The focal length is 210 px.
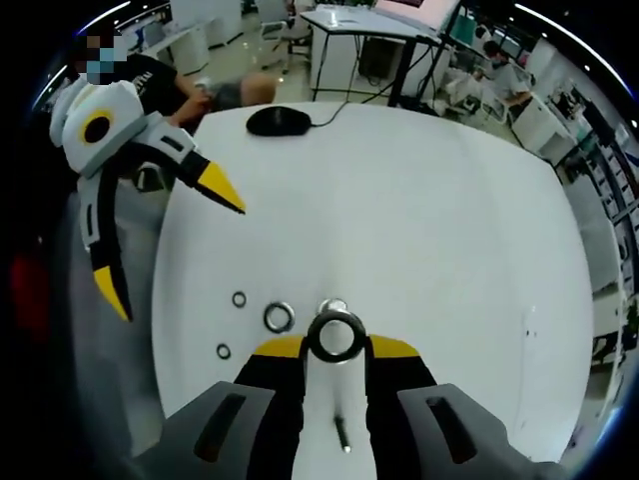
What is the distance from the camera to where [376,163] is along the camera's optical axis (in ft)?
0.999

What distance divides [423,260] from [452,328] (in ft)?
0.328

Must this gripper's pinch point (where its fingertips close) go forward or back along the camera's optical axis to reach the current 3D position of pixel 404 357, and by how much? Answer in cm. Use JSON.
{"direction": "back", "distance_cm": 4.8}

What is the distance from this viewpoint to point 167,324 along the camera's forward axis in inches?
7.86

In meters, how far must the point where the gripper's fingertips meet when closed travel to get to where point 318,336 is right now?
0.010

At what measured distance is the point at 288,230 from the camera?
0.836 ft

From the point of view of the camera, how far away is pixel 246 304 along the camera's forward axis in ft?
0.722

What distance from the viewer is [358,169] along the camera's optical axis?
297mm

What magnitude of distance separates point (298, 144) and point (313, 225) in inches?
5.75

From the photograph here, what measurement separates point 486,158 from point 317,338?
50.0 cm

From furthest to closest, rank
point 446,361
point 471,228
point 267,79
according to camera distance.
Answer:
1. point 267,79
2. point 471,228
3. point 446,361

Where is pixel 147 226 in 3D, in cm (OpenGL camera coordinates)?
(-27.4, 2.7, -23.5)

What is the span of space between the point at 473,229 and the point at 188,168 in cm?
37.3

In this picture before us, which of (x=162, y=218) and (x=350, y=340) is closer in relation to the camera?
(x=350, y=340)

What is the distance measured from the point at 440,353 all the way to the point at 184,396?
33.1 cm

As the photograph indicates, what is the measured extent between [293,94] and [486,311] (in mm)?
1983

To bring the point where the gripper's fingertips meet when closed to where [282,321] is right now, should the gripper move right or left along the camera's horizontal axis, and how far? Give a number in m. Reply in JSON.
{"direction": "left", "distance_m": 0.053}

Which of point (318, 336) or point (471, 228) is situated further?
point (471, 228)

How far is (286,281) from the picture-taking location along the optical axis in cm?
23.3

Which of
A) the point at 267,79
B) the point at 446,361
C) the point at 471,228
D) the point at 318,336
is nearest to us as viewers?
the point at 318,336

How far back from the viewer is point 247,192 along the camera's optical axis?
0.888 feet

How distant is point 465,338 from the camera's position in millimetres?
219

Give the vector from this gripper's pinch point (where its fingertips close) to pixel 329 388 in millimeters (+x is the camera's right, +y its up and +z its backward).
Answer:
(-1, -96, -68)

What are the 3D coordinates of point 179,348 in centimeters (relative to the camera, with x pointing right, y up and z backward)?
(-18.3, -12.9, -19.1)

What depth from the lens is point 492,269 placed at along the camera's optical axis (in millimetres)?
257

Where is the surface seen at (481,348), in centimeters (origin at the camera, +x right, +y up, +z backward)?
(21.9, -14.8, -21.3)

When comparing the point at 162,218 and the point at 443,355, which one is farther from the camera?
the point at 162,218
